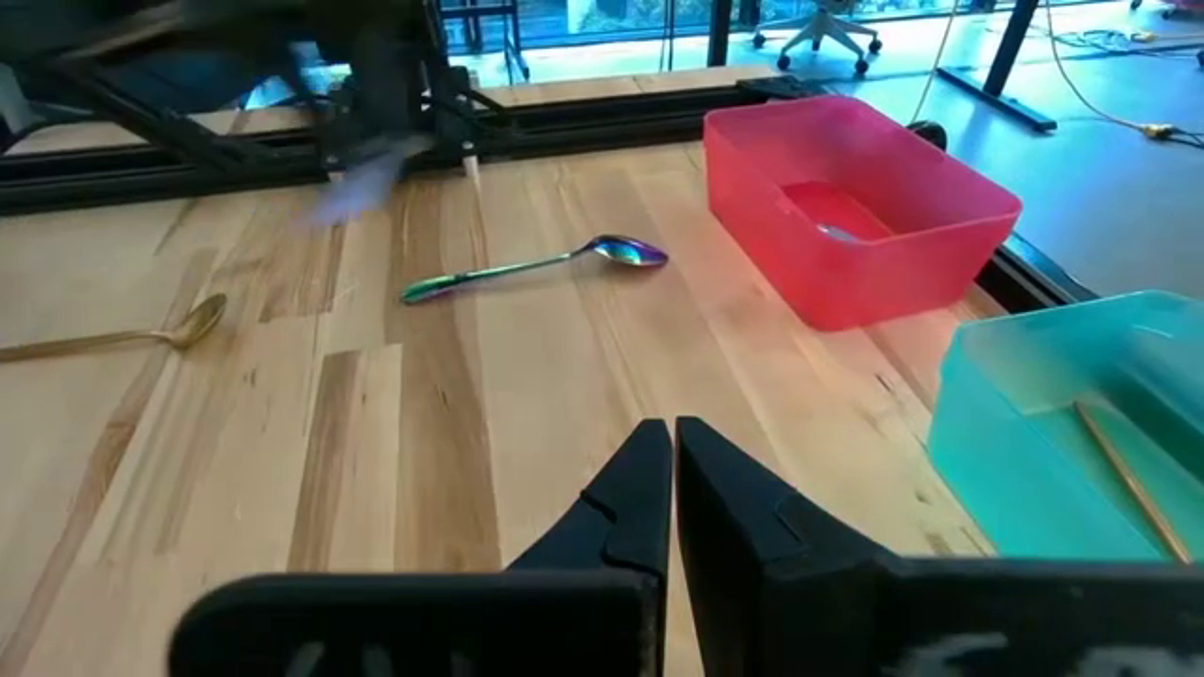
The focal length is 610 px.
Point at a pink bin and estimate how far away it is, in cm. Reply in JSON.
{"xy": [868, 222], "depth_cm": 44.8}
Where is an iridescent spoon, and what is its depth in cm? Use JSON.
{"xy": [625, 251], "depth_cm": 40.2}
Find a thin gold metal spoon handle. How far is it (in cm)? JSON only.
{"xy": [1122, 469], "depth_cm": 28.1}
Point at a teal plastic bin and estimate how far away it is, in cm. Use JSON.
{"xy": [1105, 354], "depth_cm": 29.4}
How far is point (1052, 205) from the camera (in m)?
2.158
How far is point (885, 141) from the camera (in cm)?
43.0
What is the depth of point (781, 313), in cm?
37.5
